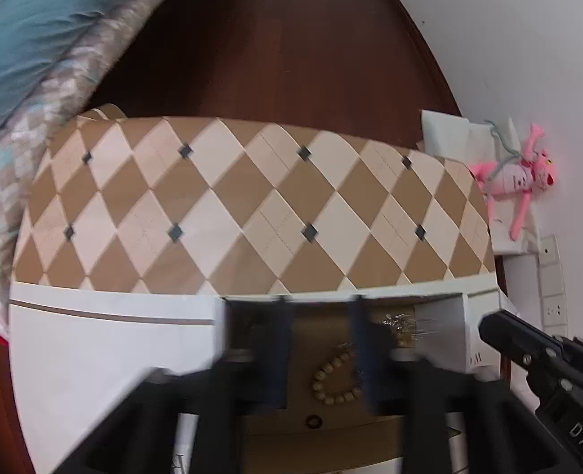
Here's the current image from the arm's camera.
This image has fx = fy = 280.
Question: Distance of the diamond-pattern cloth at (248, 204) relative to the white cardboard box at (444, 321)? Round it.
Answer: 20 cm

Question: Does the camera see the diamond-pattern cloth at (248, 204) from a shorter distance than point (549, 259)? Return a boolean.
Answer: true

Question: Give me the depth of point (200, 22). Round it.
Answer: 93 cm

